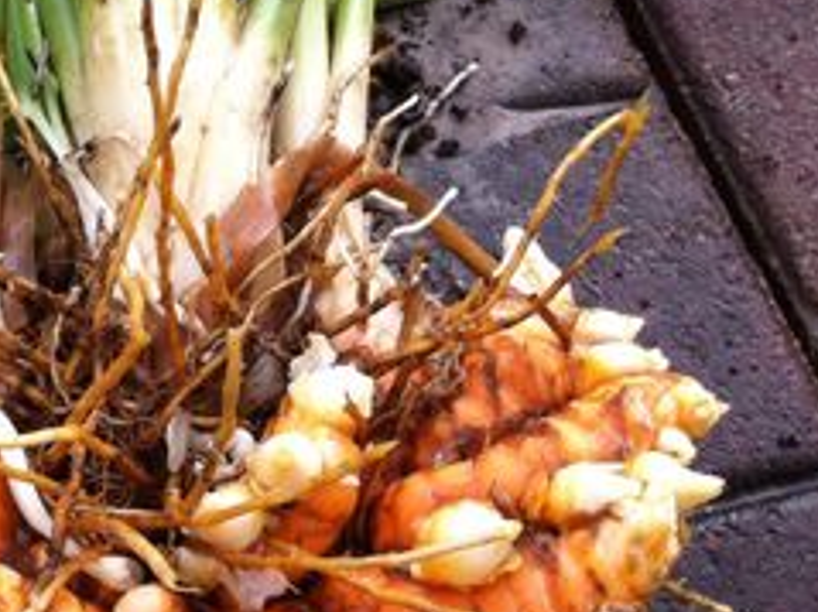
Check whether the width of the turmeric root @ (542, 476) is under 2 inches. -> Yep.
